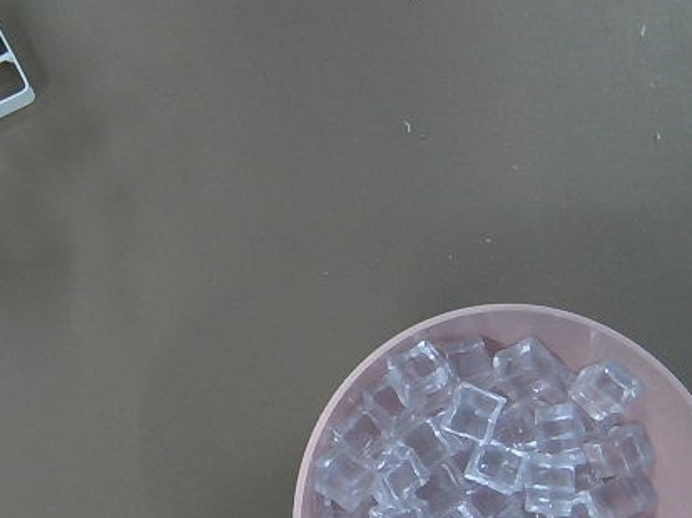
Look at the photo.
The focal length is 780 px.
### What is the depth value of the spot at (410, 66)?
49.3 centimetres

### Distance of the spot at (465, 213) from the lens?
47.2 centimetres

### Distance of the spot at (149, 7) from the lens?
48.5 centimetres

### How far is the spot at (544, 19) away from the spot at (149, 7)?
24.6 centimetres

### Estimate the distance that separates the spot at (188, 4) and the spot at (537, 186).
24.1 centimetres

### Is it the spot at (188, 4) or the spot at (360, 393) that's farther from the camera?
The spot at (188, 4)

